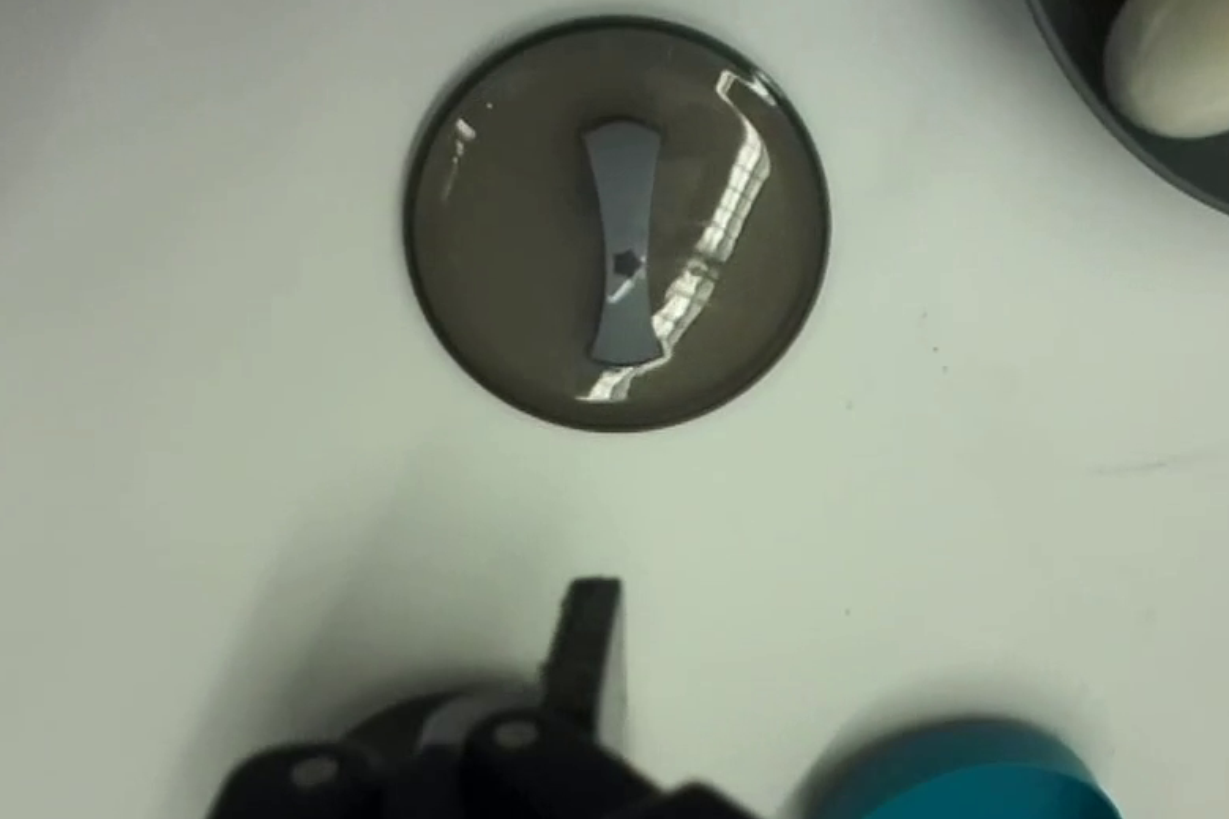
the lid aperture needed: 11.4 centimeters
